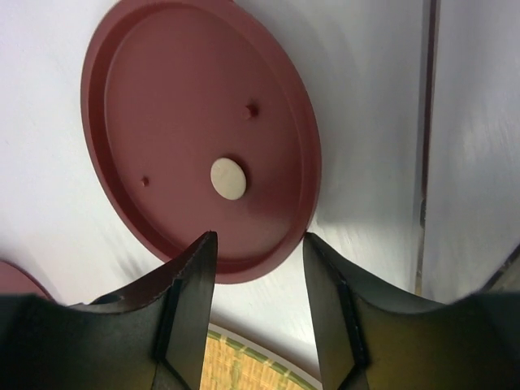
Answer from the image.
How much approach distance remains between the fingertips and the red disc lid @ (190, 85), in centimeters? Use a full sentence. Counting only the direction the gripper points, the red disc lid @ (190, 85) is ahead of the jaw tips by 5.6 cm.
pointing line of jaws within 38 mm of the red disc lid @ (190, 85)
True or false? false
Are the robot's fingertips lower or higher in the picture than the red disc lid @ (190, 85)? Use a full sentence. The robot's fingertips are lower in the picture.
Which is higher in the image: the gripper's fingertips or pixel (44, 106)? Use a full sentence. Pixel (44, 106) is higher in the image.
